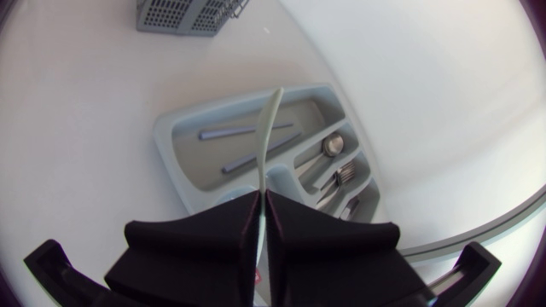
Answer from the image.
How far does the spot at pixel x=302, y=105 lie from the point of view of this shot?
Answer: Approximately 0.388 m.
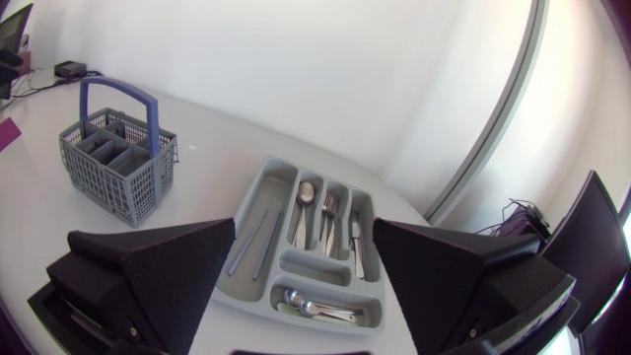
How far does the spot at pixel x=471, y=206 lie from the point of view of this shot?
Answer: Approximately 0.925 m.
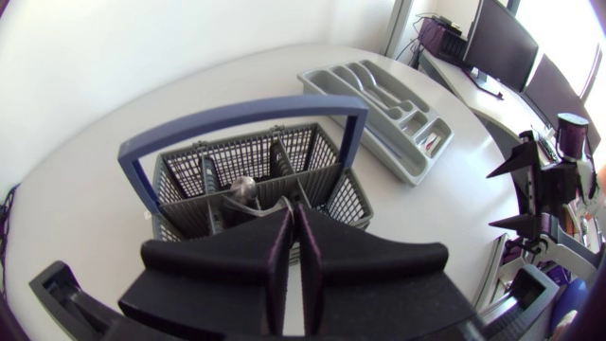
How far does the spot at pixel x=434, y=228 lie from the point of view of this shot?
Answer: Approximately 0.321 m.
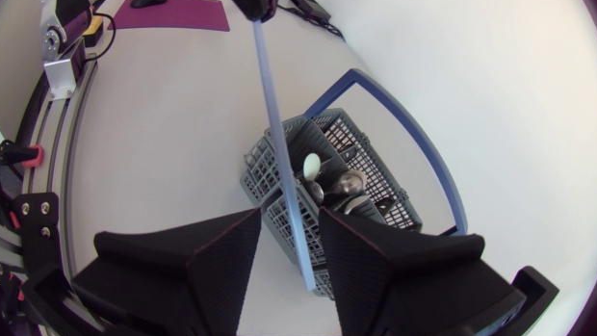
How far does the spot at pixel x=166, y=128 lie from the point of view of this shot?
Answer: Approximately 0.289 m.
